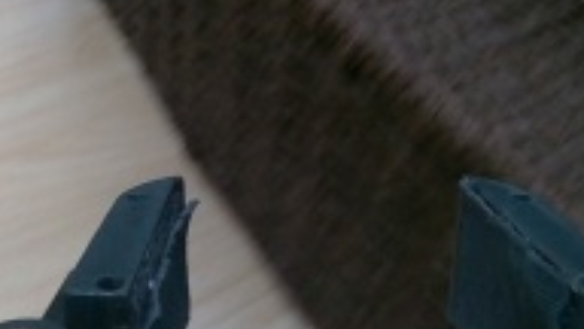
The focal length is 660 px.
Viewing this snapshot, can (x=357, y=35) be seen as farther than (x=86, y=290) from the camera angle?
Yes

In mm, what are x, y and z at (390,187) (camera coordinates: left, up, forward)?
(-27, -6, 185)

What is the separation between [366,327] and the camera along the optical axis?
0.22 metres

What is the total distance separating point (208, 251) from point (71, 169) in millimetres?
72

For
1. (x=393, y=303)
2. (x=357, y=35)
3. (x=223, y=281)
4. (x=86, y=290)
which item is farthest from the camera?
(x=223, y=281)

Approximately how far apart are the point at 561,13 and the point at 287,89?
0.23 meters

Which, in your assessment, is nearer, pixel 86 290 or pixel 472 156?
pixel 86 290

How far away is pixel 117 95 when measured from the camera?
0.31 meters

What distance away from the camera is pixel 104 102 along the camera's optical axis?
30.6 cm

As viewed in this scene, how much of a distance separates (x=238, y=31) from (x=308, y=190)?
0.06 m

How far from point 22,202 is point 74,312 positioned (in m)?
0.21

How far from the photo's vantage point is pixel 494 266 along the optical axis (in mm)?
88

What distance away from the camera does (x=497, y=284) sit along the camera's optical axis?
0.288 feet

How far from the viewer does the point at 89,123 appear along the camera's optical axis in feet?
0.97

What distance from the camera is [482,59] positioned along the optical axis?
1.136 feet

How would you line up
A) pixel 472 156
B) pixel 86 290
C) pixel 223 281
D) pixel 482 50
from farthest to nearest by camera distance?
1. pixel 482 50
2. pixel 223 281
3. pixel 472 156
4. pixel 86 290

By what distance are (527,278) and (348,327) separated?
0.506 feet

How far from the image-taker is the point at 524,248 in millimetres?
81

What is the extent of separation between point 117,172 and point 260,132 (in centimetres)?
7.8

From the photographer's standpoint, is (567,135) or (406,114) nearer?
(406,114)

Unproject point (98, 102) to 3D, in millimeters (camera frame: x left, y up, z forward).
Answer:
(91, 29, 306)

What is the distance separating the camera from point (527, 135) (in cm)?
31.5

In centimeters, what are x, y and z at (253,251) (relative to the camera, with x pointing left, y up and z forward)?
(1.6, -3.5, 26.2)
